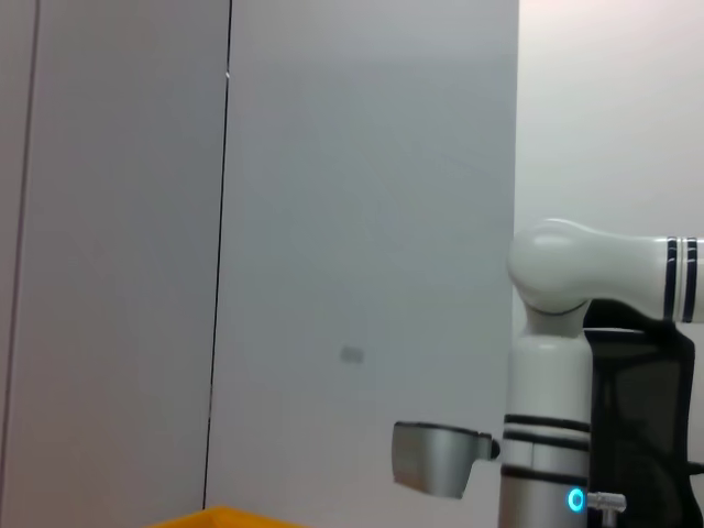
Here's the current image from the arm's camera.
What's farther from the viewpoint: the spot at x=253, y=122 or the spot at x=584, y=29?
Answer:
That's the spot at x=584, y=29.
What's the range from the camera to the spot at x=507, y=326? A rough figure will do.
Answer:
82 centimetres, roughly.
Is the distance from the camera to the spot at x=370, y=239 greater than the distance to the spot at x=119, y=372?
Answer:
yes
